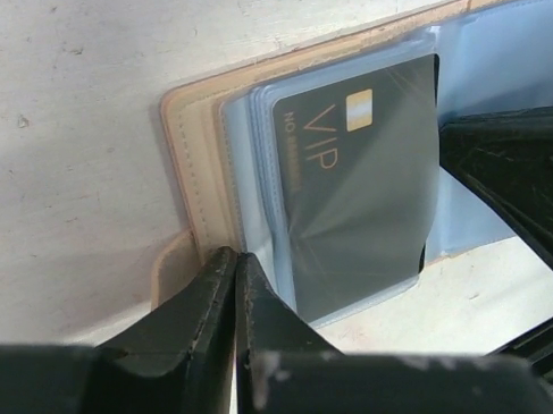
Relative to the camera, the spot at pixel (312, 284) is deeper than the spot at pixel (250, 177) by 0.027 m.
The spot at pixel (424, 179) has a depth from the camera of 0.170 m.
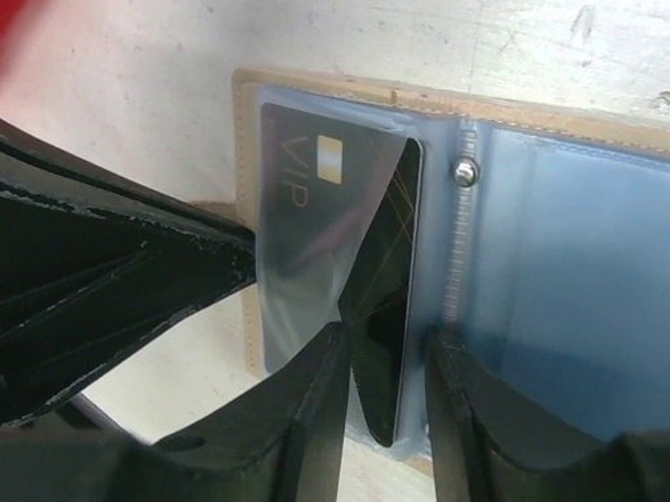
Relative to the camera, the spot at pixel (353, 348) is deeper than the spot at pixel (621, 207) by 0.047 m.
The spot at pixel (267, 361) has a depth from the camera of 0.190 m.
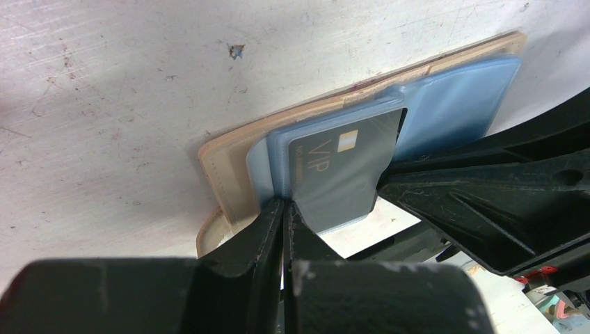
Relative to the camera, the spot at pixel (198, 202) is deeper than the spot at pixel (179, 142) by 0.027 m.
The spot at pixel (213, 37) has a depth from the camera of 0.083 m.
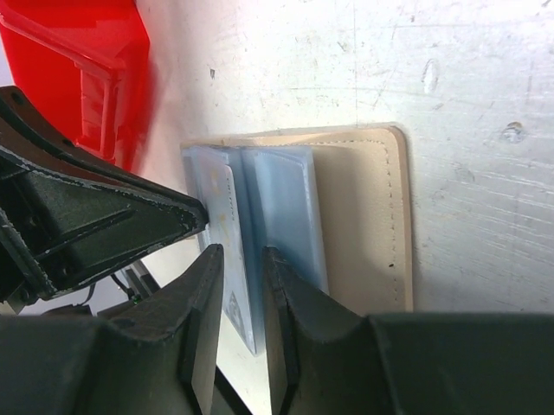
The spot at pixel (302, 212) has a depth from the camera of 0.126 m.
